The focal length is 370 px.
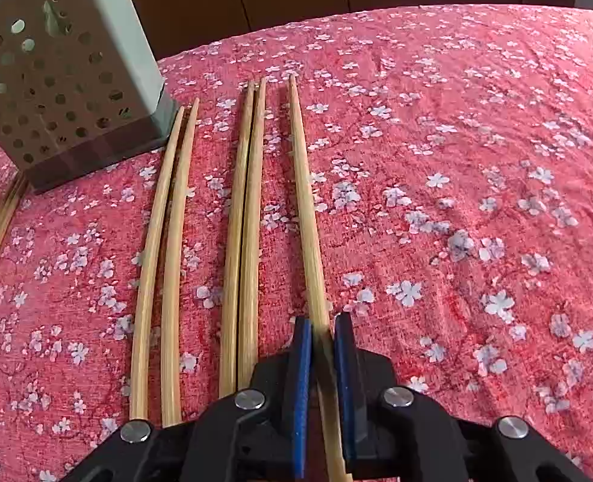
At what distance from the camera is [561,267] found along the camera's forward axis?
0.395 feet

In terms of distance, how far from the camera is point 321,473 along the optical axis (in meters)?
0.100

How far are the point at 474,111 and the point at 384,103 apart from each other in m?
0.054

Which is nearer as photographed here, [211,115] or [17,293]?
[17,293]

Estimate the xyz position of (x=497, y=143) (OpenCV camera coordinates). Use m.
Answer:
(0.103, -0.050, 0.167)

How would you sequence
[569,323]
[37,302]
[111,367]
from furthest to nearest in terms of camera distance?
[37,302] → [111,367] → [569,323]

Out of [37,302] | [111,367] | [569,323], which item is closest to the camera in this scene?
[569,323]

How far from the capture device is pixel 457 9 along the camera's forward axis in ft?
0.954

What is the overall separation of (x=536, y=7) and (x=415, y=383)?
424 millimetres

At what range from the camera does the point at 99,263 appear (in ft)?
0.567

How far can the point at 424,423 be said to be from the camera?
67 mm

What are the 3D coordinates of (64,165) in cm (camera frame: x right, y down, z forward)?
(-16.4, -5.1, 22.0)

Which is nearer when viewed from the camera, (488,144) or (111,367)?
(111,367)

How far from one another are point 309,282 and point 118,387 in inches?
3.54

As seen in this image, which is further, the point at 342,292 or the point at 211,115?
the point at 211,115

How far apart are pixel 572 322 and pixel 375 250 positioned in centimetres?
8.4

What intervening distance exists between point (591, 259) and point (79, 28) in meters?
0.272

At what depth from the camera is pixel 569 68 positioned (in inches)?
8.10

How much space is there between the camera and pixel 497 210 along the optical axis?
0.470 feet

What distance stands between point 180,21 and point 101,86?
117.4 cm

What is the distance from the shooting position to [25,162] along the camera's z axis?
0.695 feet

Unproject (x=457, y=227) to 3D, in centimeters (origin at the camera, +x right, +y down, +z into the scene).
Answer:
(6.5, -0.5, 14.1)

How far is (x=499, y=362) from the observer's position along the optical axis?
0.107 meters
